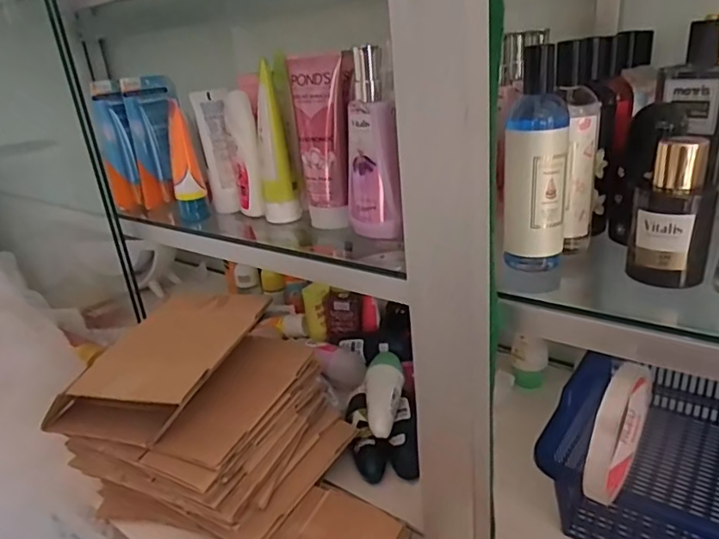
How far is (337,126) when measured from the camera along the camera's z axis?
1.625 ft

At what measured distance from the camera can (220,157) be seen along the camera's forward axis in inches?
23.34

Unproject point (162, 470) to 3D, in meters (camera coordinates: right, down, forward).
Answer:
(-0.174, 0.177, 0.474)

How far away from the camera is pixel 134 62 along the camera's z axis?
125.7 centimetres

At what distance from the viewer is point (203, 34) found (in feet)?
4.27

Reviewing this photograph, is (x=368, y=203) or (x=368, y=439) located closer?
(x=368, y=203)

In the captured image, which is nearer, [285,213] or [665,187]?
[665,187]

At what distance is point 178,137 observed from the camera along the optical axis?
565 mm

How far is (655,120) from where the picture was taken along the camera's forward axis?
39.1 cm

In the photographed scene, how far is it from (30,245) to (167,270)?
0.24m

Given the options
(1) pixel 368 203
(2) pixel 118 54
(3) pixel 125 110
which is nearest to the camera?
(1) pixel 368 203

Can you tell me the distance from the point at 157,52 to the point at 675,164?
48.69 inches

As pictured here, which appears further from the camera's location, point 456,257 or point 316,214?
point 316,214

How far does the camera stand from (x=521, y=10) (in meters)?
0.76

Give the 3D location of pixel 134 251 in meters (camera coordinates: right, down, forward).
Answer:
(-0.413, -0.032, 0.989)

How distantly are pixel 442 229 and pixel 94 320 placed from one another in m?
0.67

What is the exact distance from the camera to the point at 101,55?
1194mm

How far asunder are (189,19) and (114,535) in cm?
112.2

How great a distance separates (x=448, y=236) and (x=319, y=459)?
0.900ft

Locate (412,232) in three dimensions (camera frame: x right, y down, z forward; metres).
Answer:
(0.035, -0.024, 0.353)

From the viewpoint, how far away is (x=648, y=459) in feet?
1.79

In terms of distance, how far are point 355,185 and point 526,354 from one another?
1.060 feet

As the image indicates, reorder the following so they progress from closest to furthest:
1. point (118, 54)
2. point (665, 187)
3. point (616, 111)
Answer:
point (665, 187) → point (616, 111) → point (118, 54)
